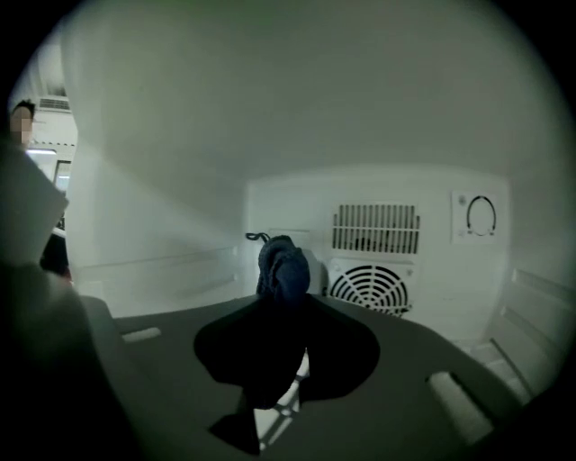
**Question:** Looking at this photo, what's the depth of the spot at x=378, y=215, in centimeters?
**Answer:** 11.8

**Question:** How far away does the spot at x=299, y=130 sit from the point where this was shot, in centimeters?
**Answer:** 8.1

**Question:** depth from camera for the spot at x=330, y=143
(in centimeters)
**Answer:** 9.5

